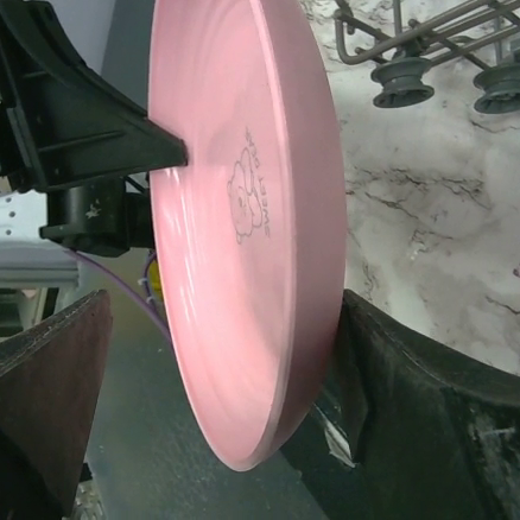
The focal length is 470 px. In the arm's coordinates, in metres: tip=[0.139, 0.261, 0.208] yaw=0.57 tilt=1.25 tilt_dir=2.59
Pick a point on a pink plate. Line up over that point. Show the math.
Pink plate: pixel (249, 220)
Where the gripper would land: (281, 300)
Error right in the image ≈ -0.023 m
Error up in the image ≈ 0.033 m
Image right, in the arm's axes = (cos(yaw), sin(yaw)) = (cos(0.57), sin(0.57)) = (0.842, 0.540)
Image up, in the arm's axes = (-sin(yaw), cos(yaw)) = (-0.540, 0.842)
Move = error right × image right + error up × image up = -0.023 × (0.842, 0.540) + 0.033 × (-0.540, 0.842) = (-0.037, 0.015) m
Target = tip + move = (0.139, 0.261) + (-0.037, 0.015) = (0.102, 0.276) m
Distance to move = √((-0.037)² + 0.015²) = 0.040 m
Already lined up (within 0.02 m)? 0.040 ≥ 0.02, so no
